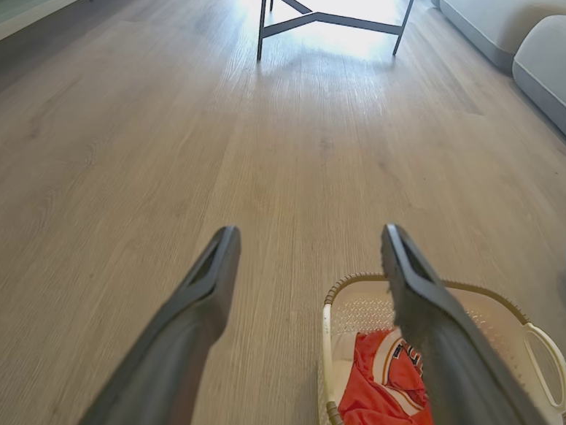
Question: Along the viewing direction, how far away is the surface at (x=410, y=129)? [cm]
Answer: 113.5

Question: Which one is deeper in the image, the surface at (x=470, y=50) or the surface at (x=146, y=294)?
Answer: surface at (x=470, y=50)

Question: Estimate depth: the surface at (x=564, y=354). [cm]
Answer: 60.4

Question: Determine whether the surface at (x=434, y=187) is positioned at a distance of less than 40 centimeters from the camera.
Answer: no

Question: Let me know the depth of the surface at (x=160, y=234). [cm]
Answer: 71.9

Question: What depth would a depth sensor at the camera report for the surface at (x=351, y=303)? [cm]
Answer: 50.5

